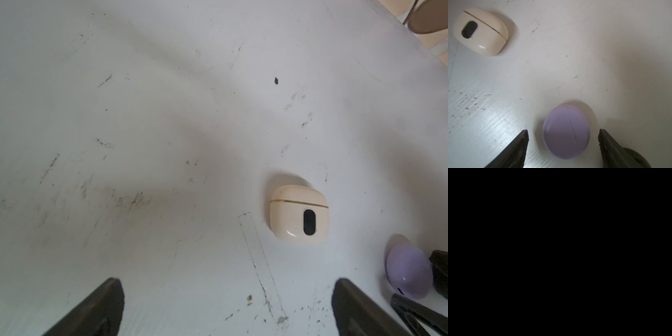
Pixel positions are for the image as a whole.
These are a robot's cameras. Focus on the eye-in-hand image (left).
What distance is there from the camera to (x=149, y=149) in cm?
16.1

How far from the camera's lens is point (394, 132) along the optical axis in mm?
274

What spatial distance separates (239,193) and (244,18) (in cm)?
17.3

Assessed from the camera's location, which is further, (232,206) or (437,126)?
(437,126)

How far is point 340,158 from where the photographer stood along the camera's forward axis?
0.747ft

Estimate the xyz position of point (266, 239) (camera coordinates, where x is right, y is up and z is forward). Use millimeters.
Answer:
(36, -56, 179)

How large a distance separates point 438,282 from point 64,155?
0.377 meters

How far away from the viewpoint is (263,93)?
0.693 ft

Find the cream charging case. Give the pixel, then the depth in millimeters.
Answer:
[298, 215], 168 millimeters

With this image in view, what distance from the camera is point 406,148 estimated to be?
275 millimetres

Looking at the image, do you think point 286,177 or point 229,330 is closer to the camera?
point 229,330

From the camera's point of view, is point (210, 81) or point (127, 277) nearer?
point (127, 277)

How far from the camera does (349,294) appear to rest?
0.268 feet

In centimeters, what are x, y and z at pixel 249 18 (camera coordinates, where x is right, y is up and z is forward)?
(2.7, 14.9, 22.8)

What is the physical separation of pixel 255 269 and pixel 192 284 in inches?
1.98

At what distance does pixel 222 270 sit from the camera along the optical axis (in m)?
0.161

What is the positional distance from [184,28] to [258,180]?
0.146m

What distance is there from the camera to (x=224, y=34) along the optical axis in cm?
21.1
